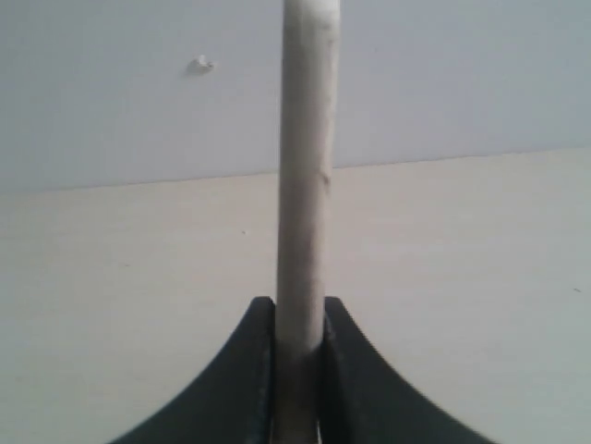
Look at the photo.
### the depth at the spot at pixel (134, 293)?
about 348 millimeters

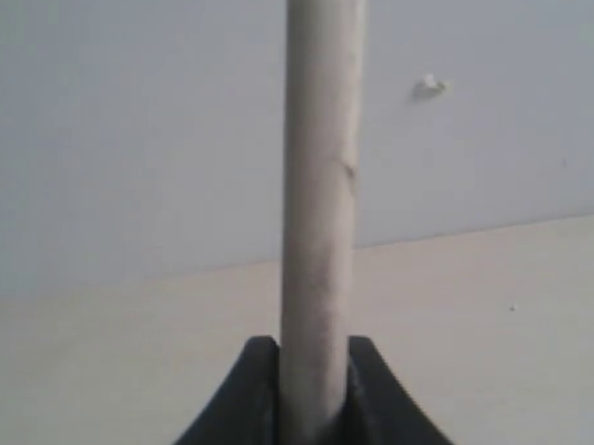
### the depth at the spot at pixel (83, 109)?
about 572 millimeters

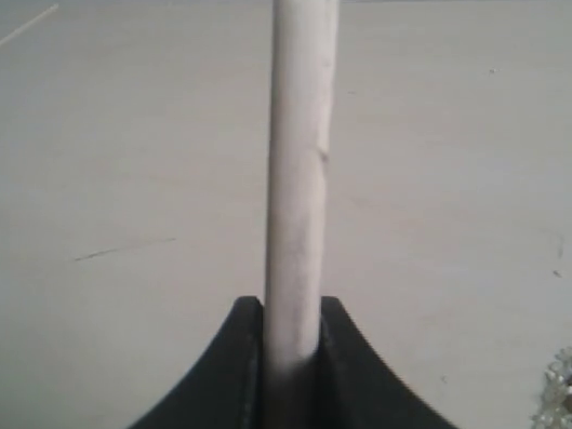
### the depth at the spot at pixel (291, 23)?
about 77 millimeters

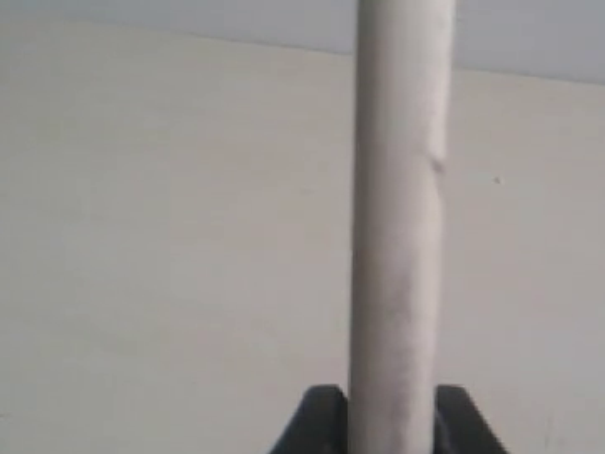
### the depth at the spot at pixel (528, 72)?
about 516 millimeters

